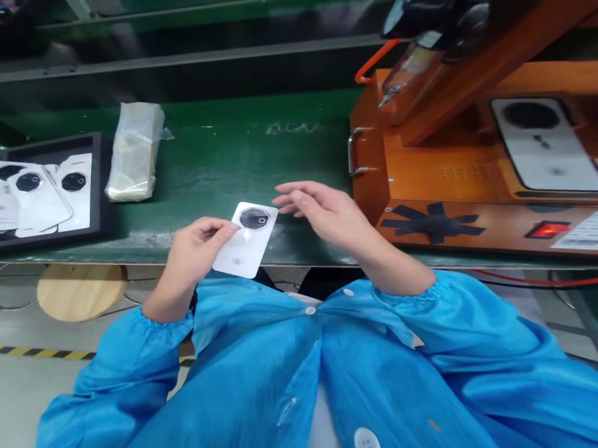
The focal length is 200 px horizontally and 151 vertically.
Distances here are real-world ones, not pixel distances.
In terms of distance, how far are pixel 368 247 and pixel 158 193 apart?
1.191 feet

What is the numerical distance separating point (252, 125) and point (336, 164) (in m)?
0.212

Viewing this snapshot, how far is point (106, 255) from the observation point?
0.275 m

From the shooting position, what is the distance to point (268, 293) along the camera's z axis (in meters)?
0.403

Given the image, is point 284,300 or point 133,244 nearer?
point 133,244

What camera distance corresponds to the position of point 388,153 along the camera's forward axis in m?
0.306

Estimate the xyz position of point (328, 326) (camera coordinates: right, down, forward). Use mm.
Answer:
(40, 198, 312)

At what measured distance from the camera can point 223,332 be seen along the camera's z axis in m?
0.339

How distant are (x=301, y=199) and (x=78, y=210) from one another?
0.394 m

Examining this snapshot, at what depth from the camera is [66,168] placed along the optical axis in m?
0.279

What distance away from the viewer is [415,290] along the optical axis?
10.17 inches

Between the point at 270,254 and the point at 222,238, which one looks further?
the point at 270,254

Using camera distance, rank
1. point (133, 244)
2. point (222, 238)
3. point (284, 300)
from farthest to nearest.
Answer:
point (284, 300)
point (133, 244)
point (222, 238)

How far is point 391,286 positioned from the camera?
26.5 cm

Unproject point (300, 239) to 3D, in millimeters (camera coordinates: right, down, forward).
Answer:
(1, 36, 367)

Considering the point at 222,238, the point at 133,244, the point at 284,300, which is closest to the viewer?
the point at 222,238

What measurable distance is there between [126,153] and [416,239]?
1.654 ft

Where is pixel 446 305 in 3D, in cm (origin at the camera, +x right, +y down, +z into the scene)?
(14.3, 11.2, 25.4)

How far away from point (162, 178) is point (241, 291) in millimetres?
360

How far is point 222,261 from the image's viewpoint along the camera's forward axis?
31.1cm

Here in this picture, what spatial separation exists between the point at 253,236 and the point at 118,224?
259 millimetres

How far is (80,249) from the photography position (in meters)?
0.272

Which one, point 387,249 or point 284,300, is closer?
point 387,249
